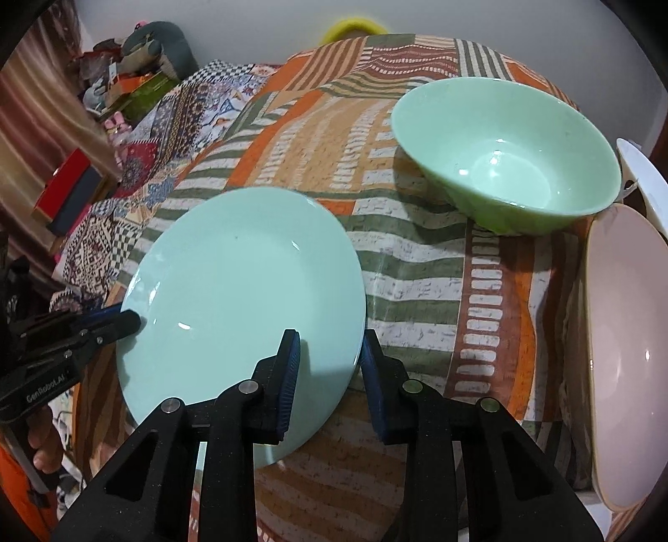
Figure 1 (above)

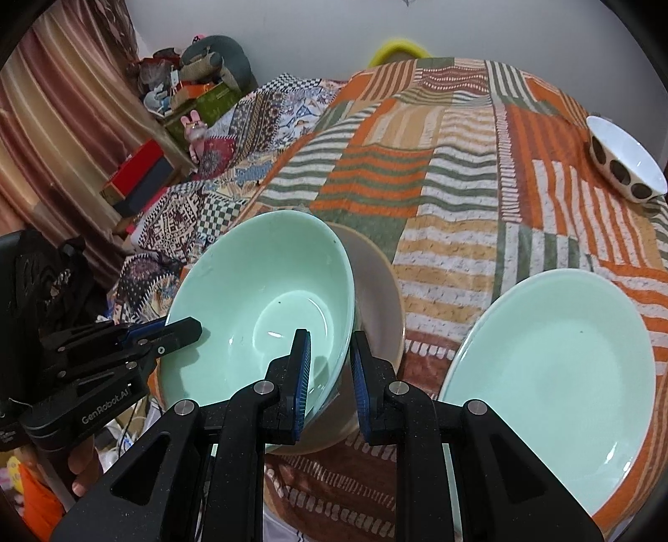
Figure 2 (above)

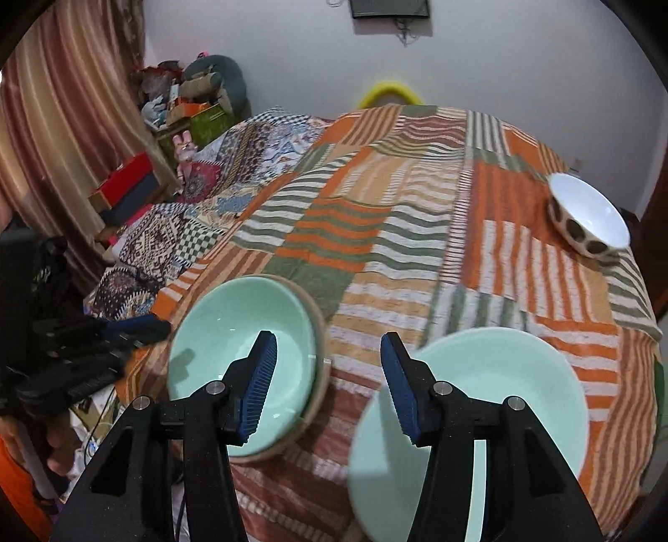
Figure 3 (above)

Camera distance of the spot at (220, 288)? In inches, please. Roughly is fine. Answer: Depth: 8 inches.
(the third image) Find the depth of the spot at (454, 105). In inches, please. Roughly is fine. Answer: That's 44 inches.
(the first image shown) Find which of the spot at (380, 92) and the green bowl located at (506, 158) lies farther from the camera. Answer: The more distant is the spot at (380, 92).
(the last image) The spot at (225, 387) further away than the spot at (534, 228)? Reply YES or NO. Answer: NO
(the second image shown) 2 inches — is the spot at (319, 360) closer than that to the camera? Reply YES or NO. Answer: NO
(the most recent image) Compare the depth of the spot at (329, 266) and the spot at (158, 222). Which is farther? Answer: The spot at (158, 222) is further.
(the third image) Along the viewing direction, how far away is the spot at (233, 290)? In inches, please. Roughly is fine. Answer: That's 8 inches.
